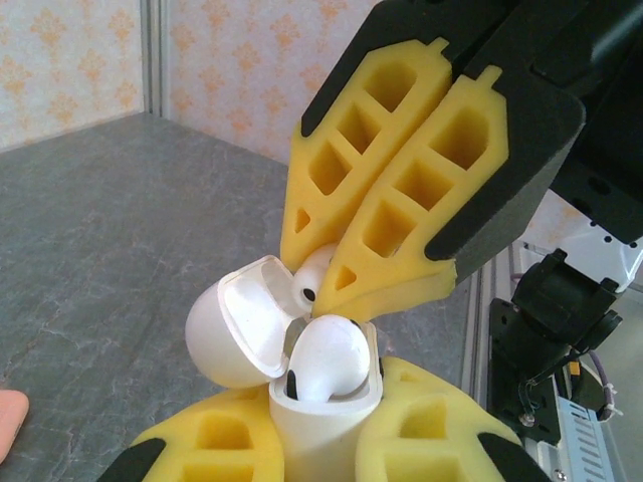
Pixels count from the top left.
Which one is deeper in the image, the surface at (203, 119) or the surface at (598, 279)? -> surface at (203, 119)
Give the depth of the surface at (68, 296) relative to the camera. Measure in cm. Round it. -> 40
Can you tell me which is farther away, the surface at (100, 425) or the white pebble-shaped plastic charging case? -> surface at (100, 425)
